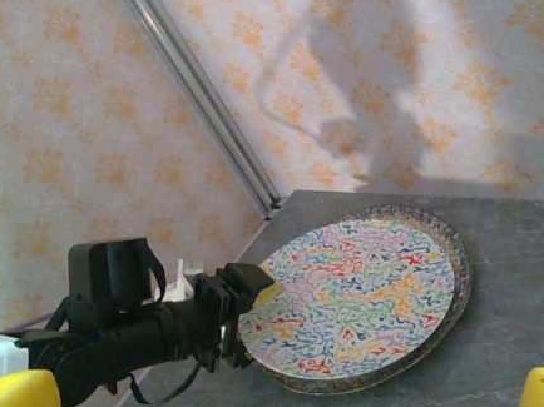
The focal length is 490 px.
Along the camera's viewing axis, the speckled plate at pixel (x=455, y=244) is 54.6 centimeters out.
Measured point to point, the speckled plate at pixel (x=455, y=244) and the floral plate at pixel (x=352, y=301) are 13.3 centimeters apart.
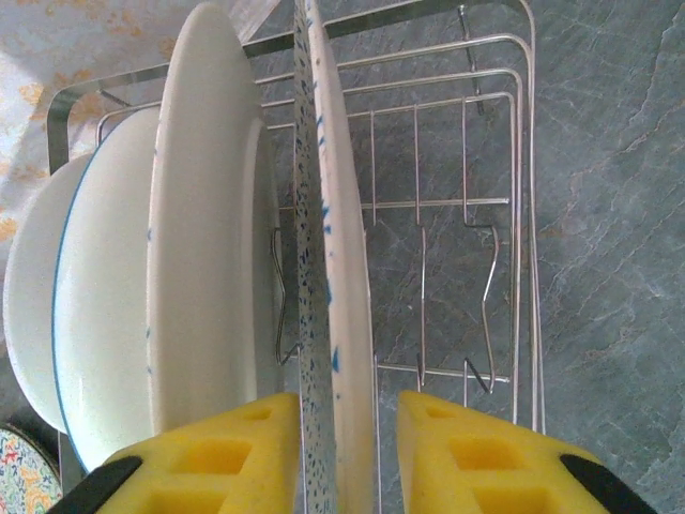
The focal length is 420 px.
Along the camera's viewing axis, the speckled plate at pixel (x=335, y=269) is 7.0 centimeters out.
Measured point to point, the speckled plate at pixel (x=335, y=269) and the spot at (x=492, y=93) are 24.8 centimeters apart.
